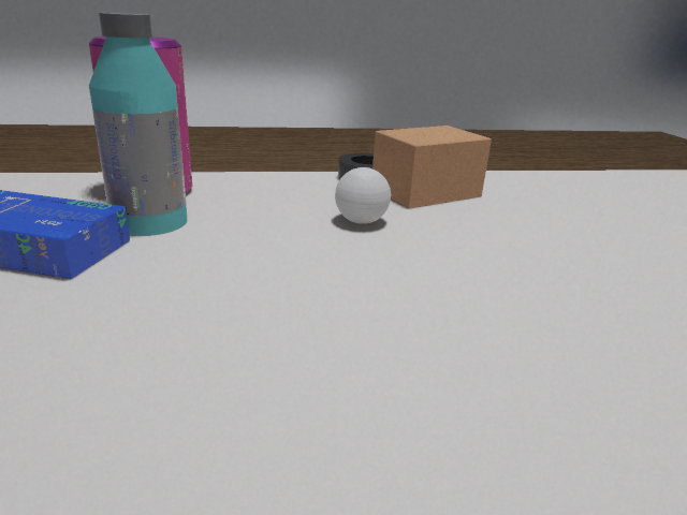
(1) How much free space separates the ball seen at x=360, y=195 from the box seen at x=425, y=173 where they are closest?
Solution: 3.2 cm
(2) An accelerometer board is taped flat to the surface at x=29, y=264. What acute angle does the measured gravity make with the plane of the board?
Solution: 0 degrees
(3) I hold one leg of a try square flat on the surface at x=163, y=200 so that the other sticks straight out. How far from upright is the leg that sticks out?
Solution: 90 degrees
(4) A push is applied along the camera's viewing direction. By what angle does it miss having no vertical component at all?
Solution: 25 degrees
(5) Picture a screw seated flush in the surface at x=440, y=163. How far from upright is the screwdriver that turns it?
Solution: 90 degrees
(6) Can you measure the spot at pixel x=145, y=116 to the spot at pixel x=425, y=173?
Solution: 22.0 cm
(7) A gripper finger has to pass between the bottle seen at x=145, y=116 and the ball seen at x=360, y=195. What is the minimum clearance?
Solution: 11.1 cm
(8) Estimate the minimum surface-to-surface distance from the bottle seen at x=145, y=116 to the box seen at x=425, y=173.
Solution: 17.2 cm
